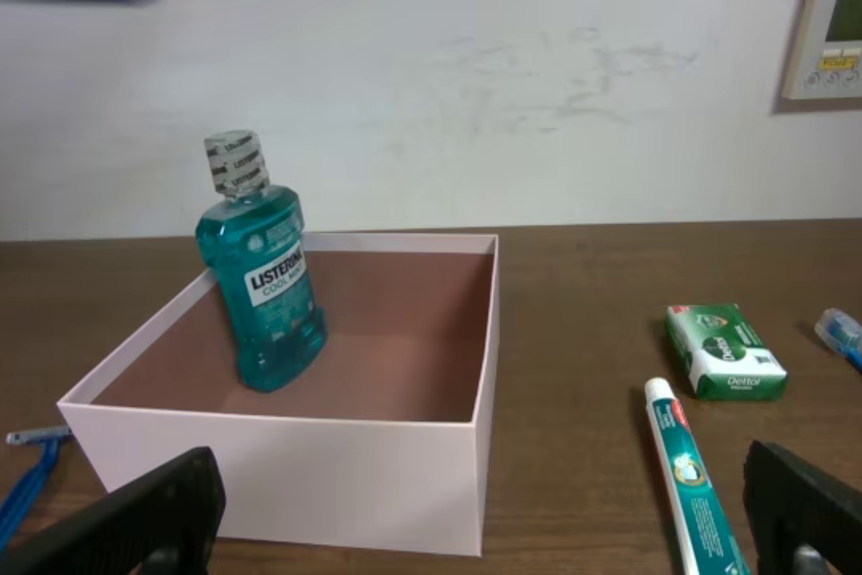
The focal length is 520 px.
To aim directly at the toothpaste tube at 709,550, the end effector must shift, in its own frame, down.
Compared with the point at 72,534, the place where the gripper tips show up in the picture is higher.
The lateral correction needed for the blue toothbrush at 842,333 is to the right.
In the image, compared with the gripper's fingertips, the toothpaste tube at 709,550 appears lower.
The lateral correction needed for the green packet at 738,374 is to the right.
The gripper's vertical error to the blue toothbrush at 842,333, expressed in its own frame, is 12.3 cm down.
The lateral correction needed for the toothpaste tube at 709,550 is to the right.
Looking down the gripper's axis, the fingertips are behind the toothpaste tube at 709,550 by 9.8 cm.
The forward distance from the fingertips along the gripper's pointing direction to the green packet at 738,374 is 21.3 cm.
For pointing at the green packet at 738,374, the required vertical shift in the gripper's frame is down.
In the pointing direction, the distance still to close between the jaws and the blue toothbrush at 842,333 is 27.0 cm.
